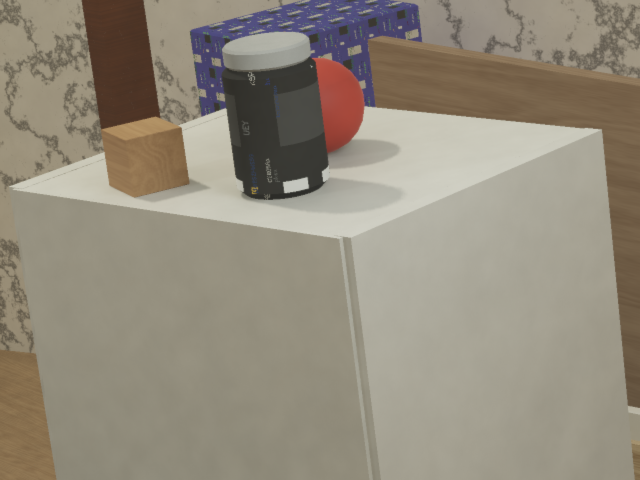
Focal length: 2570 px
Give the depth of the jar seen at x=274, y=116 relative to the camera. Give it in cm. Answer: Depth: 187 centimetres.
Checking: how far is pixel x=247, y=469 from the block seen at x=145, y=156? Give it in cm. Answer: Around 25 centimetres, point to point.
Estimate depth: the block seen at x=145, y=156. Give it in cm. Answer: Estimated at 194 centimetres.
